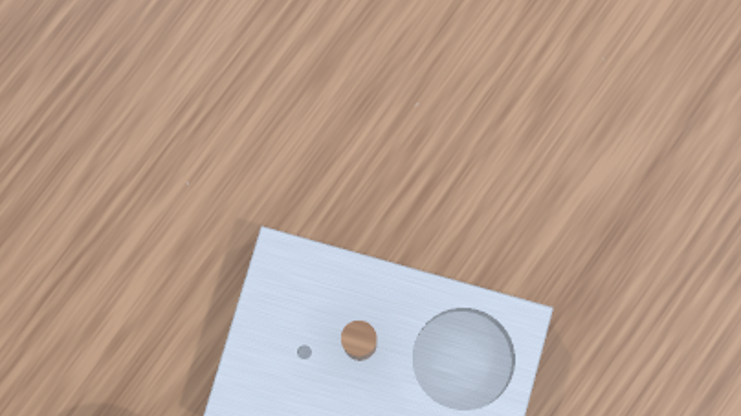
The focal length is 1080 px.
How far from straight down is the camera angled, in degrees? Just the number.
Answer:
12
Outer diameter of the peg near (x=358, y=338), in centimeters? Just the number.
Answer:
1.2
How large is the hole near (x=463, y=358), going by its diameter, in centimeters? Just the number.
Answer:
3.5
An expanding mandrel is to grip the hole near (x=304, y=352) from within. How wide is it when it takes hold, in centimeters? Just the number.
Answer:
0.5
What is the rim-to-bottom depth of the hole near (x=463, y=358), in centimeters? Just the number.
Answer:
1.1
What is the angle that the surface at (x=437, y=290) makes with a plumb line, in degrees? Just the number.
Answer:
90
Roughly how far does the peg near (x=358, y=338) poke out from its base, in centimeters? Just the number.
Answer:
2.1
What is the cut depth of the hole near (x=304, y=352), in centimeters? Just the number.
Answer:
0.4
